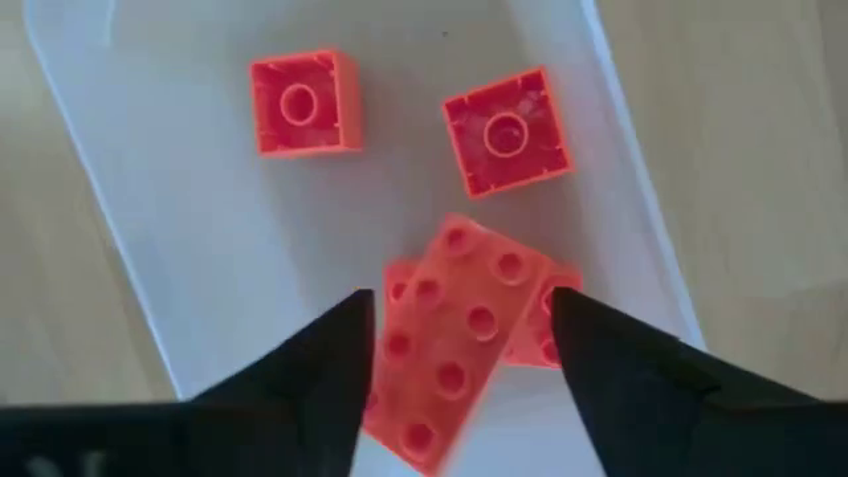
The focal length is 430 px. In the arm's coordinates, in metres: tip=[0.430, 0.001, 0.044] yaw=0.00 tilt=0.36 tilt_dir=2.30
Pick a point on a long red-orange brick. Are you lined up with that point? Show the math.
Long red-orange brick: pixel (456, 337)
Spot straight below the gripper: (473, 300)
Error right in the picture: about -0.004 m
Error up in the picture: about -0.010 m
Picture right, in the arm's axes = (cos(yaw), sin(yaw)) = (cos(0.00), sin(0.00)) = (1.000, 0.000)
Picture up, in the arm's axes = (-sin(yaw), cos(yaw)) = (0.000, 1.000)
Move = error right * picture right + error up * picture up = -0.004 * (1.000, 0.000) + (-0.010) * (0.000, 1.000) = (-0.004, -0.010) m
New position = tip + move = (0.430, 0.001) + (-0.004, -0.010) = (0.426, -0.009) m
Length of the move = sqrt((-0.004)^2 + (-0.010)^2) = 0.011 m
Lined up (within 0.02 m)? 0.011 < 0.02, so yes
